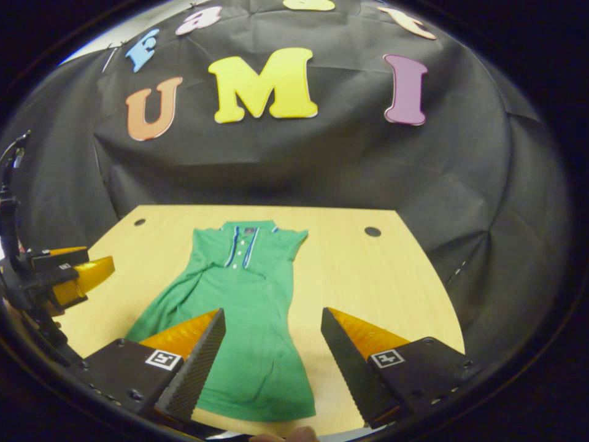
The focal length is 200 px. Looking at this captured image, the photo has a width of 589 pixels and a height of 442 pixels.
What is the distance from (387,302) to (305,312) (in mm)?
169

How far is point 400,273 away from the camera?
0.42 metres

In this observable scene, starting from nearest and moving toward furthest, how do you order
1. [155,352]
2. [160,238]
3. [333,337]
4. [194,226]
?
1. [155,352]
2. [333,337]
3. [160,238]
4. [194,226]

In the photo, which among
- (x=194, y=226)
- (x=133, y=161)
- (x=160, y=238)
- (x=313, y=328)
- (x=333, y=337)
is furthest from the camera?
(x=133, y=161)

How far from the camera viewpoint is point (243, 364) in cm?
21.9

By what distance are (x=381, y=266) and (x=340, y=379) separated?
31.0 centimetres

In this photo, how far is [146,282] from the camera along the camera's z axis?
1.189 feet

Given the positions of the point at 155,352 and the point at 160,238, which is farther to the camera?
the point at 160,238

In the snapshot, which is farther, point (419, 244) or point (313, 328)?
point (419, 244)

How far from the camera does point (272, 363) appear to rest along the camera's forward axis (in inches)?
8.97

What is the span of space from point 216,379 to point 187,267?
0.969ft

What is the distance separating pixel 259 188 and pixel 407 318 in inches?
25.59

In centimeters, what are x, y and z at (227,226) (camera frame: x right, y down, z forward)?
(-20.2, 1.7, 59.0)

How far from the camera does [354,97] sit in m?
0.48

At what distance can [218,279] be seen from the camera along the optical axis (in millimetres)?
393

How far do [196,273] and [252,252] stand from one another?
0.493ft

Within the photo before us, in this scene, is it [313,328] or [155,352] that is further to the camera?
[313,328]

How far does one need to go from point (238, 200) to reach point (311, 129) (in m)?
0.41

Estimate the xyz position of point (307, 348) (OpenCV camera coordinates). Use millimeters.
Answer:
(28, 226, 259)

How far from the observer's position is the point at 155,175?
0.73 meters

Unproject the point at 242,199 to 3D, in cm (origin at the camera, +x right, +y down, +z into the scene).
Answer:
(-20.0, -9.8, 77.2)

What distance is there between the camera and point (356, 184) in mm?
673

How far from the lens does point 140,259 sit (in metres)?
0.43
